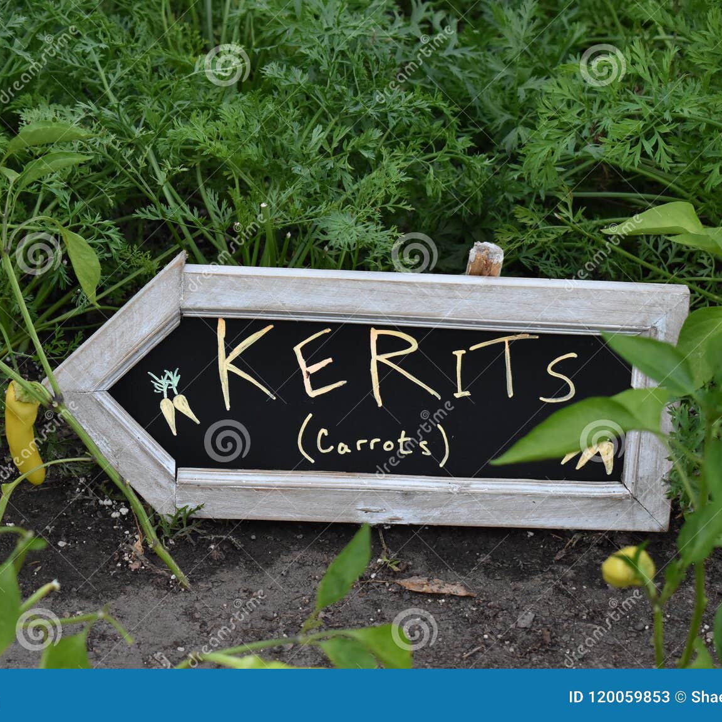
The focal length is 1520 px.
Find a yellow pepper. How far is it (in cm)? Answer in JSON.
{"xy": [23, 434], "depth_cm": 106.8}
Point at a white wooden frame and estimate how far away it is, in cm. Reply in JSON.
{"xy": [376, 310], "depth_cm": 107.3}
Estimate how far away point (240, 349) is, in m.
1.08
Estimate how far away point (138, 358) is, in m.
1.07
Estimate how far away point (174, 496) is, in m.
1.09
